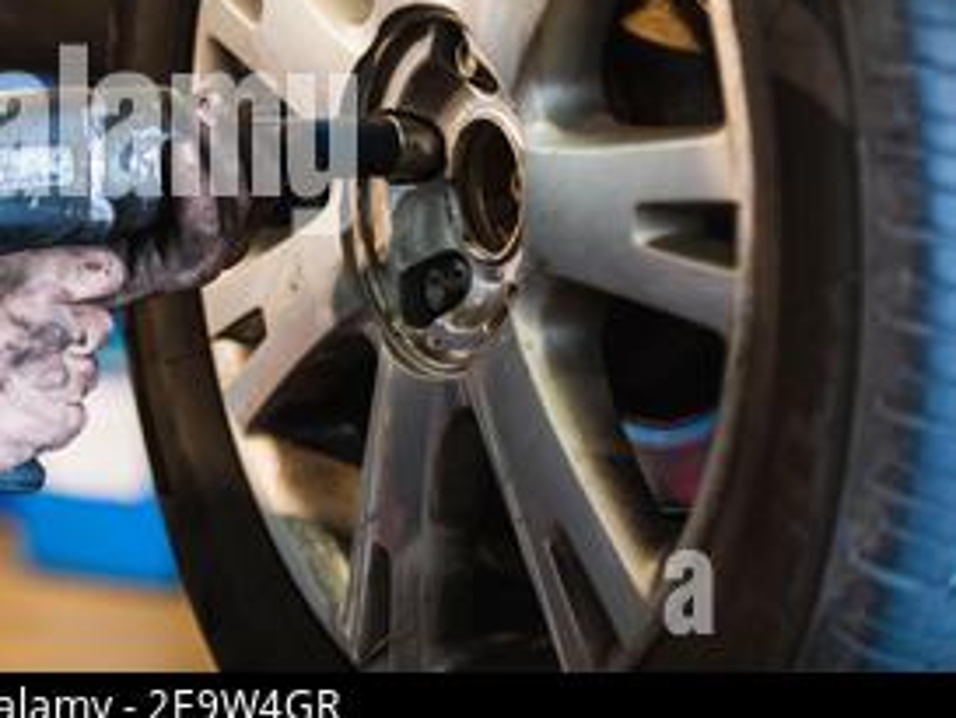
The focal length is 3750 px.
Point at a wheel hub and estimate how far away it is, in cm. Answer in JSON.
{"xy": [442, 218], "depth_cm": 181.0}
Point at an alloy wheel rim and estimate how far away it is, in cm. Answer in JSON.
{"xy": [520, 103], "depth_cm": 173.2}
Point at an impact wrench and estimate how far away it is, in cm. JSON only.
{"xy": [71, 204], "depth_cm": 158.3}
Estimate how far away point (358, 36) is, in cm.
184.0
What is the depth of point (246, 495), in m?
1.976
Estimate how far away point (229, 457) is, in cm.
199.0
